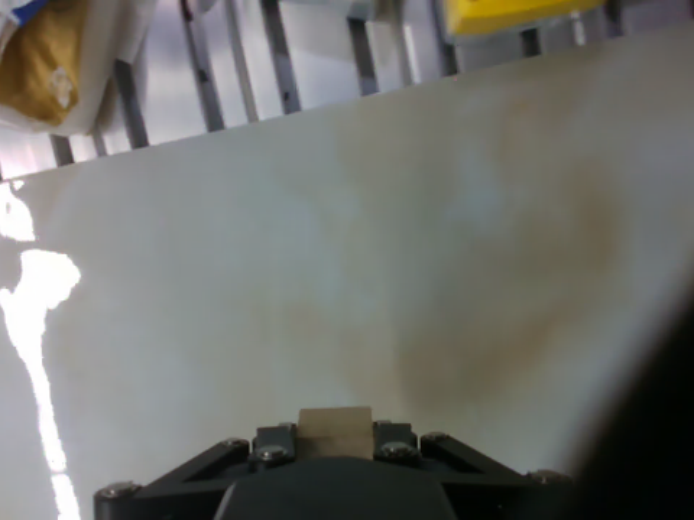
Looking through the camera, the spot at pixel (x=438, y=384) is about 13.2 inches away.
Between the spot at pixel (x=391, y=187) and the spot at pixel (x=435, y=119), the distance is 1.5 inches.
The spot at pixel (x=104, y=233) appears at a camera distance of 13.2 inches.
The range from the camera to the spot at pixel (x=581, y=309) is 12.8 inches.
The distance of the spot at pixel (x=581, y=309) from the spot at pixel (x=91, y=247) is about 9.8 inches.
